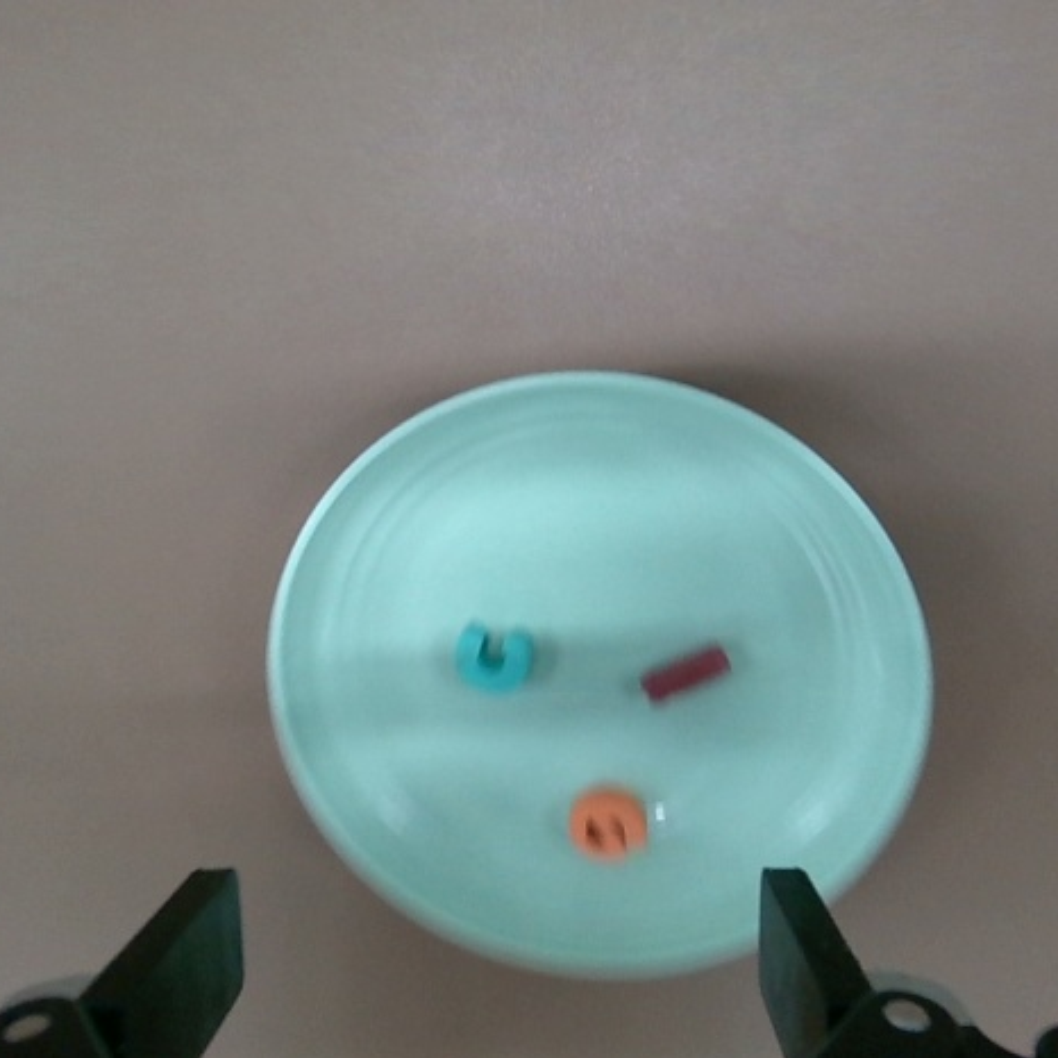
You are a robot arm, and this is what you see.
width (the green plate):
20 cm
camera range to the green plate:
25 cm
